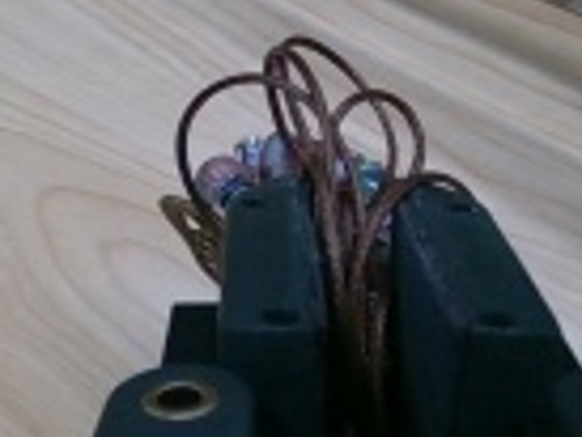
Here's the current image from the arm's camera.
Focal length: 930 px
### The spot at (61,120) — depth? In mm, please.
about 209 mm

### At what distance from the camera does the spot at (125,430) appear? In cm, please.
about 6.8 cm

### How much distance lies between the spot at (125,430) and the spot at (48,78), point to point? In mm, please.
about 166 mm

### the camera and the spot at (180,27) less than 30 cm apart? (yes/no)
yes

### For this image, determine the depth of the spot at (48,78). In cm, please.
about 22.0 cm

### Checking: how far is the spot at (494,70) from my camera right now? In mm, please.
about 213 mm

